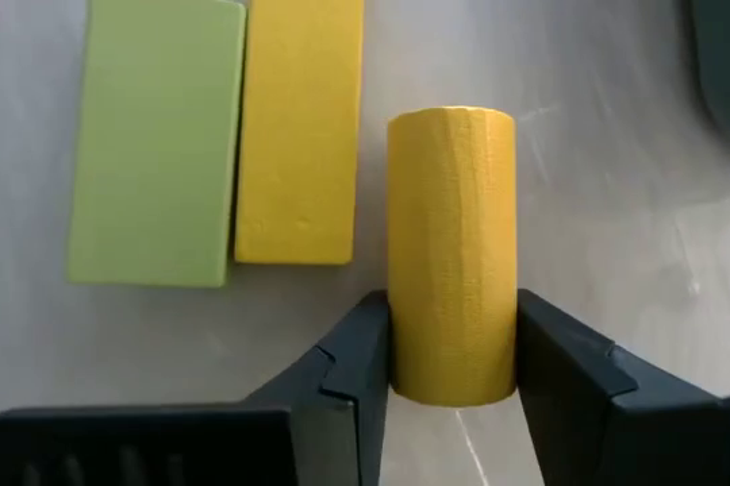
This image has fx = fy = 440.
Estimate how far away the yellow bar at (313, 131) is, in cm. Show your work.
True size: about 2.7 cm
Opposite edges: (243, 128), (359, 134)
Size in pixels = sqrt((359 - 243)^2 + (134 - 128)^2) = 116 px
Depth = focal length * true size / size in pixels = 440 * 2.7 / 116 = 10.2 cm
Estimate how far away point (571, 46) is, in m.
0.135
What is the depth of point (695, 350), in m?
0.145
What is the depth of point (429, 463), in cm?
12.7
